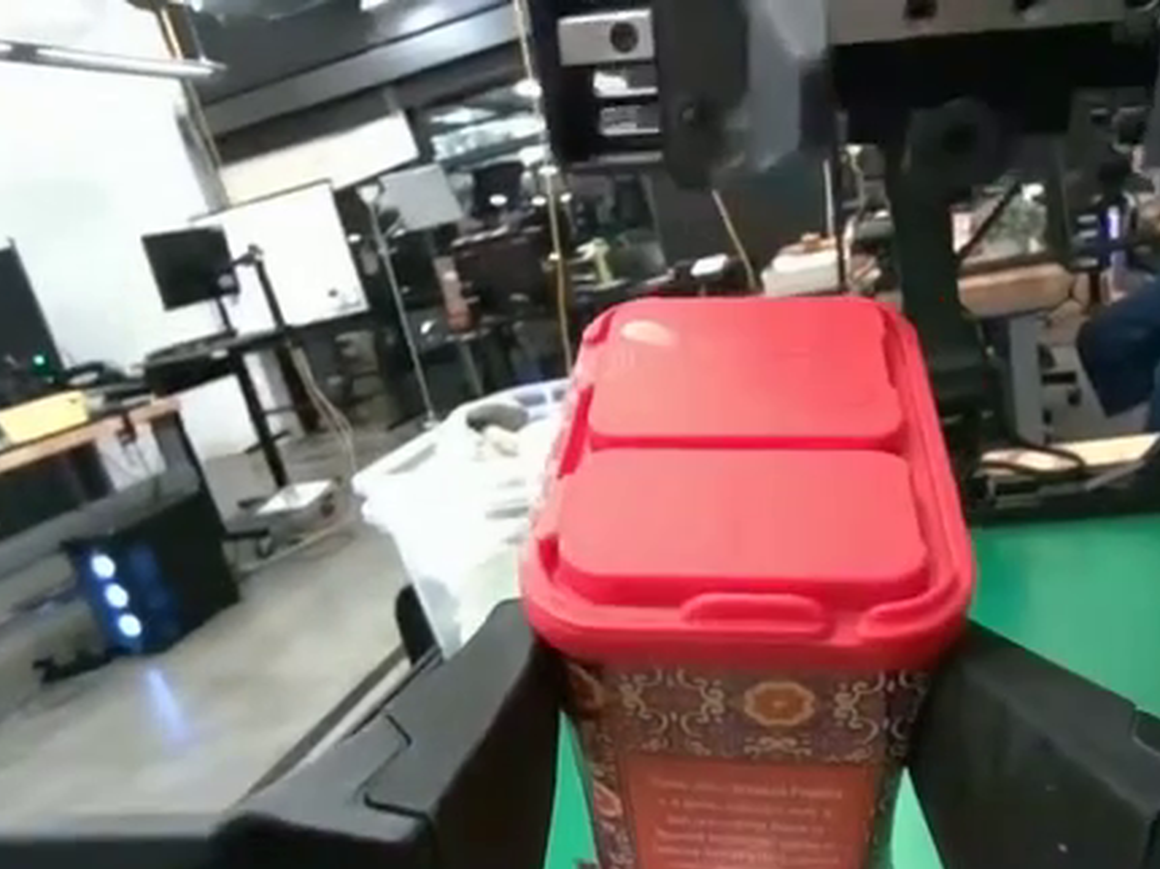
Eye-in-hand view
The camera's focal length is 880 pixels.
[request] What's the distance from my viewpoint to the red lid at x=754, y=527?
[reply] 90 millimeters from the camera.
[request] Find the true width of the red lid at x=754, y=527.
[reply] I'd put it at 44 millimeters.
